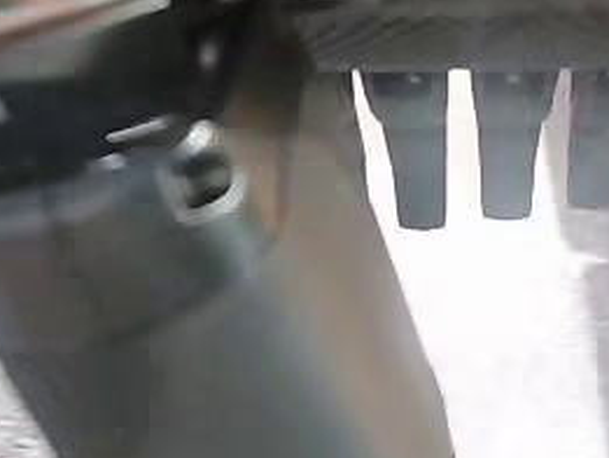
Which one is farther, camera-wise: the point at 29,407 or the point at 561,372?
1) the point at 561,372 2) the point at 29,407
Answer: 1
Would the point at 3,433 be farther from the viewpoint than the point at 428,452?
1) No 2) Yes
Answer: 2
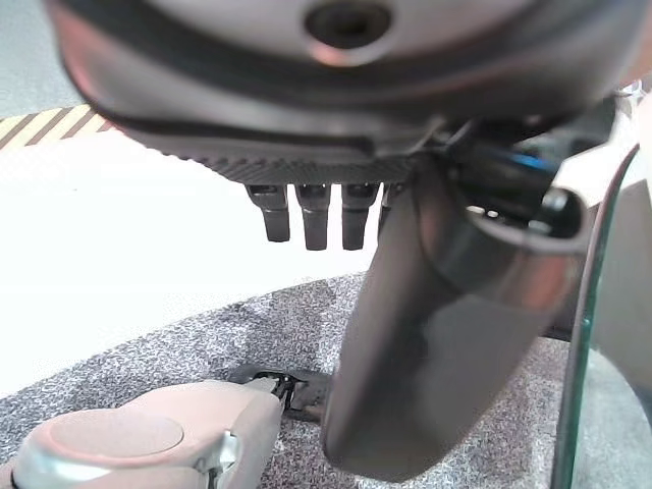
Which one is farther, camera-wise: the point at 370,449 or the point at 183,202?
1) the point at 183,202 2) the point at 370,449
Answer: 1
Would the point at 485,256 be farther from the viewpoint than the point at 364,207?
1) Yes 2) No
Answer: 2
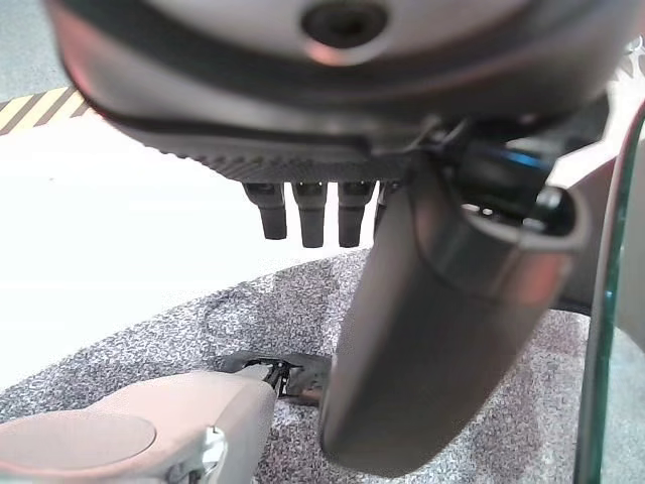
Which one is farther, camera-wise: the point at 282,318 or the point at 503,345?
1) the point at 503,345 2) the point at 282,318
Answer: 2
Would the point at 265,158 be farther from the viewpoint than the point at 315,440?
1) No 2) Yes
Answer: 1
